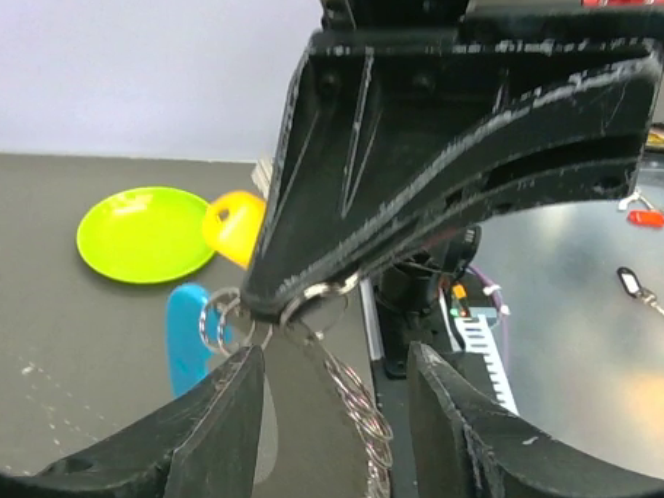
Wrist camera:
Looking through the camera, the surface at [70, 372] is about 49.6 cm away.
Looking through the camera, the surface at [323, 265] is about 15.8 cm away.
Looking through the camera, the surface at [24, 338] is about 51.7 cm away.
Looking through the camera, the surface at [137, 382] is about 49.6 cm away.
